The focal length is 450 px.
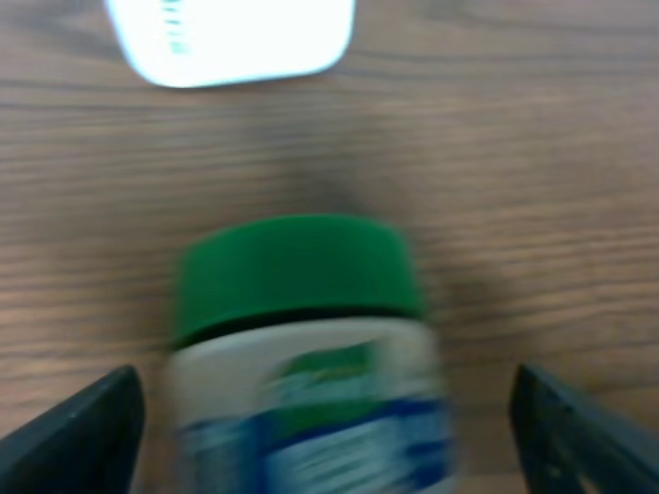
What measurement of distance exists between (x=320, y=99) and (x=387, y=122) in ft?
0.107

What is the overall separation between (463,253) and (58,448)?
14.9 centimetres

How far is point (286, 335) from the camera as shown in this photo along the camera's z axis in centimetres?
9.3

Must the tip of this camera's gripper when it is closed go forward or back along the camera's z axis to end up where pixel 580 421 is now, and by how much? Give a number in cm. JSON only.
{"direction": "back", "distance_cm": 2.6}

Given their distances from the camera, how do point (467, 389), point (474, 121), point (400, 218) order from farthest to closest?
1. point (474, 121)
2. point (400, 218)
3. point (467, 389)

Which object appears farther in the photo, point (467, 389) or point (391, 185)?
point (391, 185)

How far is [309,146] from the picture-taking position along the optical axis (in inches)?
7.57

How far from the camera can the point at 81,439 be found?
69 millimetres

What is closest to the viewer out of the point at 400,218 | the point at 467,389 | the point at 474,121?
the point at 467,389

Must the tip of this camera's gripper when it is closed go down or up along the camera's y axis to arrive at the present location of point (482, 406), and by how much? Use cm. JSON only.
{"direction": "down", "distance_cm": 2.1}

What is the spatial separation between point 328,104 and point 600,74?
0.145 metres

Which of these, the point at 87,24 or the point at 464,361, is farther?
the point at 87,24

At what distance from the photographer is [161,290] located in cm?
15.9

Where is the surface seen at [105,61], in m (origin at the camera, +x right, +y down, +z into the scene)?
(-0.103, -0.085, 0.201)

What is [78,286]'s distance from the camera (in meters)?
0.157

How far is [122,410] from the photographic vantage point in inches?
3.16

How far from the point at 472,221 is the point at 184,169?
0.395ft

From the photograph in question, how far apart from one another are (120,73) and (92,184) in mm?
59

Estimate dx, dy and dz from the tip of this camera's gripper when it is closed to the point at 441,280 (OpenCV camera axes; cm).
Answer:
(4.5, -2.2, 7.7)

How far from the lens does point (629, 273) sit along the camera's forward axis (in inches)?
7.15

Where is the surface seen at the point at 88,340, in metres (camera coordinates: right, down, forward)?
(-0.082, 0.032, 0.150)

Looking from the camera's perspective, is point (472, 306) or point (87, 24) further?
point (87, 24)

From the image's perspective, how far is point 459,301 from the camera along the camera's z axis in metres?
0.169

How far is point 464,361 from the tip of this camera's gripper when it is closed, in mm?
82

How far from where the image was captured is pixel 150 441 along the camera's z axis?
0.457 feet

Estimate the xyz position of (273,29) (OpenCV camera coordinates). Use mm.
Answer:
(-22, -87, 177)

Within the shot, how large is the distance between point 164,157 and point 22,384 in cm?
9.7
